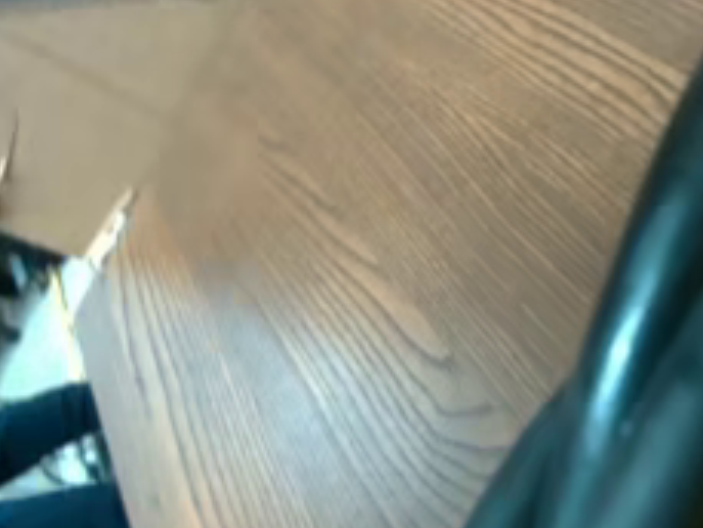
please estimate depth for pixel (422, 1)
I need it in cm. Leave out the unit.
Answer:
61.5
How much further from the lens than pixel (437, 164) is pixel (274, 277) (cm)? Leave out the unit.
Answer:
9.7
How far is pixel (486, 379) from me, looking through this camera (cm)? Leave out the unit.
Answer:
44.7
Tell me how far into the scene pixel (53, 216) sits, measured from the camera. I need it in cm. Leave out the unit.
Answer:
88.0
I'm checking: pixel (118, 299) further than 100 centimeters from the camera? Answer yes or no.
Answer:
no
